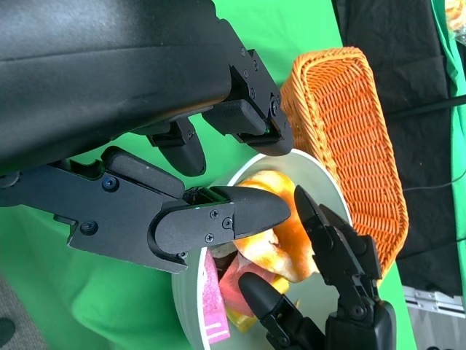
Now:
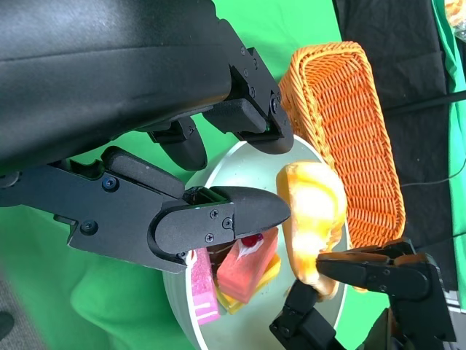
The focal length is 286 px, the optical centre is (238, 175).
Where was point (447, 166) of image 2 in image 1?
[450, 170]
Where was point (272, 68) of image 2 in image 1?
[274, 74]
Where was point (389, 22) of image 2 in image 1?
[390, 27]
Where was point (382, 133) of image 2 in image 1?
[384, 137]
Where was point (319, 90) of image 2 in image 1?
[320, 95]
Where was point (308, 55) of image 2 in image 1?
[309, 60]
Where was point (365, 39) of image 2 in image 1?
[366, 44]
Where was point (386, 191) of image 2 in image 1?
[389, 196]
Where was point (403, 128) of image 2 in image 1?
[405, 132]
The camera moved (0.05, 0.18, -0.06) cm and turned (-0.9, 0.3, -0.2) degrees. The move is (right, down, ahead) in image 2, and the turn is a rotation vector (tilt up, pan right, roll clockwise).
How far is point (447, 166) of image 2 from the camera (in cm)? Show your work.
Same point in image 1: (450, 170)
Lens distortion: small
Corrected for the turn = (450, 170) rotated by (0.9, -0.3, 0.2) degrees = (448, 166)
Shift in x = 448 - 447 = 1 px, too small to triangulate
Depth ≈ 84.3 cm
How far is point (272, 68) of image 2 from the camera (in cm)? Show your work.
Same point in image 1: (274, 74)
Lens distortion: small
Corrected for the turn = (274, 74) rotated by (0.9, -0.3, 0.2) degrees = (273, 69)
Shift in x = 273 - 272 = 1 px, too small to triangulate
Depth ≈ 39.1 cm
